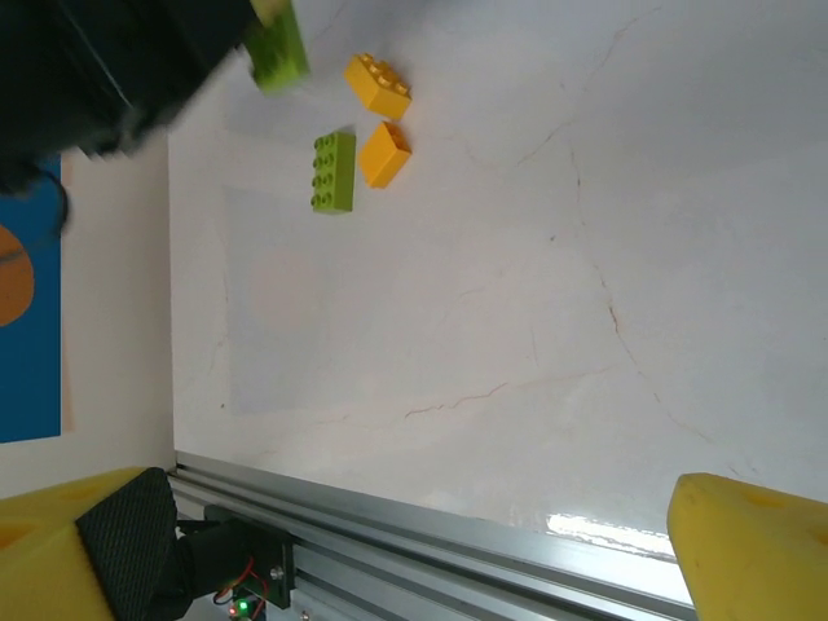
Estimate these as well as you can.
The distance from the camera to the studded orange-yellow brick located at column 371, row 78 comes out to thirty-six centimetres.
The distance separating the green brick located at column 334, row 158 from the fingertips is thirty-six centimetres.
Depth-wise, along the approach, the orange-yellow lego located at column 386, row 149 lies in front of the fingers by thirty-two centimetres.
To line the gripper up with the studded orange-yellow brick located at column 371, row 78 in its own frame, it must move six centimetres up.
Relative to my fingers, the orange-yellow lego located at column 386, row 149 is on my left.
